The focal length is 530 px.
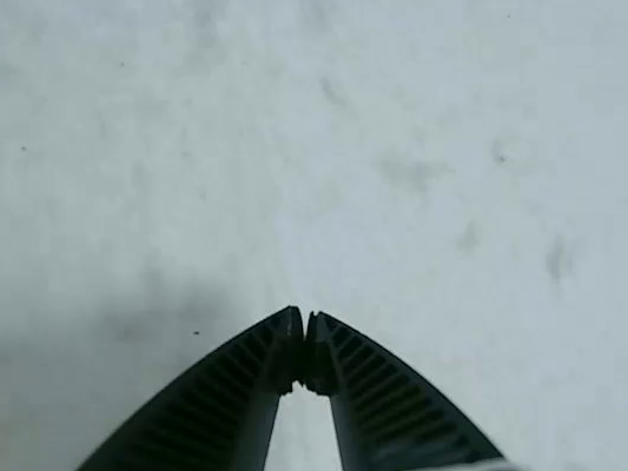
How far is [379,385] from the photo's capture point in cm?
9.8

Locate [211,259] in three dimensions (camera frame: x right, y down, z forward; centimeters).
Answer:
(-2.5, 0.6, 13.1)

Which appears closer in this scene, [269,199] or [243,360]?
[243,360]

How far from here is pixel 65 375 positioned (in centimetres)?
11.9

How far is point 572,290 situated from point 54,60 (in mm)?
154

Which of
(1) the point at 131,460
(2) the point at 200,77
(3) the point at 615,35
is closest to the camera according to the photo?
(1) the point at 131,460

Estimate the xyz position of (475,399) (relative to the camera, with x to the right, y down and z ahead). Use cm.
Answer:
(4.5, 4.5, 14.6)

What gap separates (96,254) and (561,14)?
16.1 centimetres

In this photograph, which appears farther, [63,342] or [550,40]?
[550,40]

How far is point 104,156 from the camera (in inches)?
5.04

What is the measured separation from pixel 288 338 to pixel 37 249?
0.196 ft

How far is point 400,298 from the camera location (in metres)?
0.144

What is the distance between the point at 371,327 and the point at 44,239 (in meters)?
0.082

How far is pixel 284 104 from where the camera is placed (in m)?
0.143

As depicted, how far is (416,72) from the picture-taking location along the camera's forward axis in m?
0.157

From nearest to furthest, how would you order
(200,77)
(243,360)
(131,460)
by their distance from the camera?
(131,460) → (243,360) → (200,77)

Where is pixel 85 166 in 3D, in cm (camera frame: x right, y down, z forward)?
(-5.3, -1.6, 12.6)

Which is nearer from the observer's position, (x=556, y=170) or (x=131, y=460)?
(x=131, y=460)

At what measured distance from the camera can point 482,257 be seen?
154 millimetres

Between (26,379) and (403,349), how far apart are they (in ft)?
0.294

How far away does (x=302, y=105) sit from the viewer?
0.144 meters

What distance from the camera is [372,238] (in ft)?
0.475

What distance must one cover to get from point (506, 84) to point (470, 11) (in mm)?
25
